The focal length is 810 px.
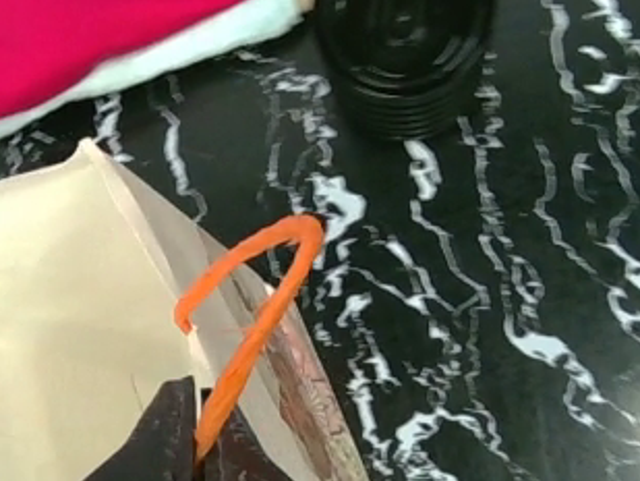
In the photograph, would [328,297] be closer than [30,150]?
Yes

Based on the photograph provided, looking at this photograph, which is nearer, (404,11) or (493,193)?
(404,11)

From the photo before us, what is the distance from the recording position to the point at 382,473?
447 mm

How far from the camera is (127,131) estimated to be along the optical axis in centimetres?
52.8

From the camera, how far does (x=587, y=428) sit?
43.6cm

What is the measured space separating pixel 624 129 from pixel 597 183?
33mm

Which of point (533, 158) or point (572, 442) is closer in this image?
point (572, 442)

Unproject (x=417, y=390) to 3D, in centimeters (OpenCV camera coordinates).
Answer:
(5.3, 8.4, 45.6)

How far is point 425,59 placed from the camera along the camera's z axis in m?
0.418

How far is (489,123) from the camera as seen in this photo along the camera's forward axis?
1.594 ft

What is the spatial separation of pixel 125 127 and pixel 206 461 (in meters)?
0.455

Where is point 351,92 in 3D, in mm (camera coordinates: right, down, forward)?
(14, -75, 422)

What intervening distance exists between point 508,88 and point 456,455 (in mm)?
211

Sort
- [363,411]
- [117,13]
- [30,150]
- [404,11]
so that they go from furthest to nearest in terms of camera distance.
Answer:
[30,150]
[117,13]
[363,411]
[404,11]

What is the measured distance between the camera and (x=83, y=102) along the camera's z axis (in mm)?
540

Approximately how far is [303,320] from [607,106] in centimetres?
20.6

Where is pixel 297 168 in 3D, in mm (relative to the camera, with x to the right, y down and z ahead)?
(-15, -43, 501)

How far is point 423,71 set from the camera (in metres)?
0.415

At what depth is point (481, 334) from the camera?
1.500ft

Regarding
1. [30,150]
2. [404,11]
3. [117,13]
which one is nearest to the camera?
[404,11]

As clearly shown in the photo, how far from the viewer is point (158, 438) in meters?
0.107

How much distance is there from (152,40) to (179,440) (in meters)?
0.429

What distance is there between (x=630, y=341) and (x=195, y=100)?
0.293 meters
